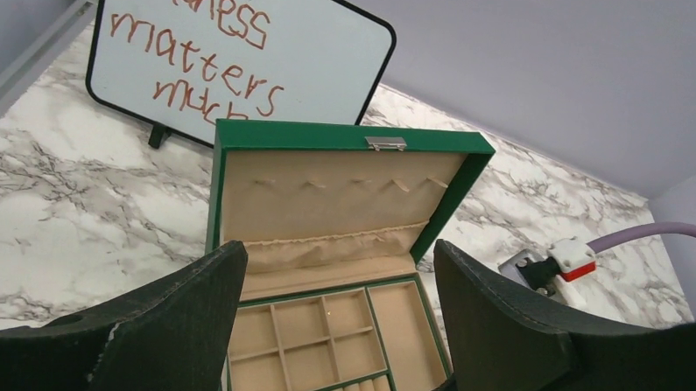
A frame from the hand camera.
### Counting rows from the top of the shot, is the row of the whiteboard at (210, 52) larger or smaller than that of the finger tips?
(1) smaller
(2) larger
1

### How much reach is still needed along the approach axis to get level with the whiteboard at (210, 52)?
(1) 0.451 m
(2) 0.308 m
2

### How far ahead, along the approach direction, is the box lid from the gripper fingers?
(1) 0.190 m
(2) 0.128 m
2

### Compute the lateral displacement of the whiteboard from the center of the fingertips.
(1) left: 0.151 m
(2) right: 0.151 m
1

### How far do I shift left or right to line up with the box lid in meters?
left: 0.011 m

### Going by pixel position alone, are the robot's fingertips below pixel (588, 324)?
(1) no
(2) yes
1

